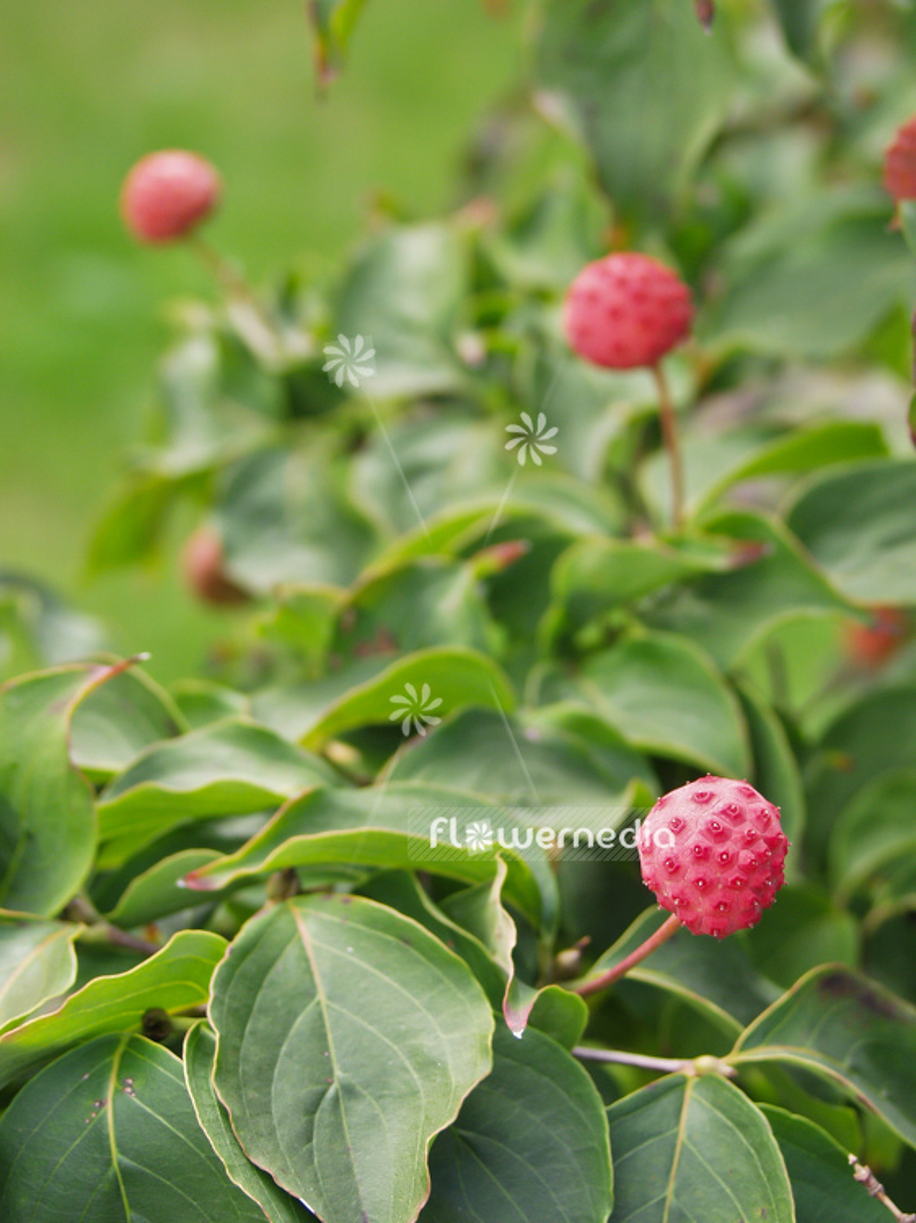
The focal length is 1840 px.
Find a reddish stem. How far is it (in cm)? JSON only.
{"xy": [672, 445], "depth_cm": 33.0}
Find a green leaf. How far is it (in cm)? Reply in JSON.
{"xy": [387, 842], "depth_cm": 26.1}
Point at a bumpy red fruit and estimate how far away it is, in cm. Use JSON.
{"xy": [714, 855], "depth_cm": 23.3}
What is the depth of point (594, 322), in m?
0.296
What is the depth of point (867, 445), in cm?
34.6
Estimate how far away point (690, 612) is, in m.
0.336
